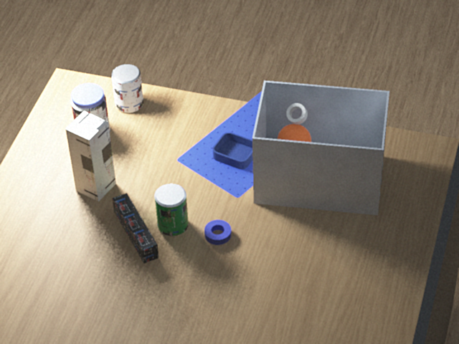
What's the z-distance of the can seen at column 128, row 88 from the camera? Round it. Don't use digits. Three hundred nineteen centimetres.
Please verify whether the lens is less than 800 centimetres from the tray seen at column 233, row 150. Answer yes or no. Yes.
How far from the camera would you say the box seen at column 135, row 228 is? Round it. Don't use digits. Two hundred ninety-one centimetres.
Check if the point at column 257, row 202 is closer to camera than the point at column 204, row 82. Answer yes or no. Yes.
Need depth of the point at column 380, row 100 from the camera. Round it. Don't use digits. Two hundred ninety-eight centimetres.
